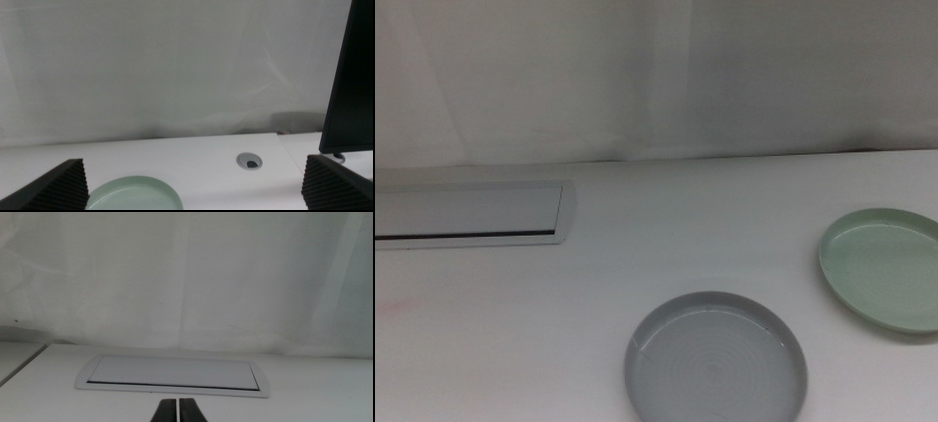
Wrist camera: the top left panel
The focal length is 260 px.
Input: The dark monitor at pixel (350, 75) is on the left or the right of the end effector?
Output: Right
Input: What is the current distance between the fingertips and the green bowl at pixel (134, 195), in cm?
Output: Approx. 41.3 cm
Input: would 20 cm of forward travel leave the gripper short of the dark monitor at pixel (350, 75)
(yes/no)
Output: Yes
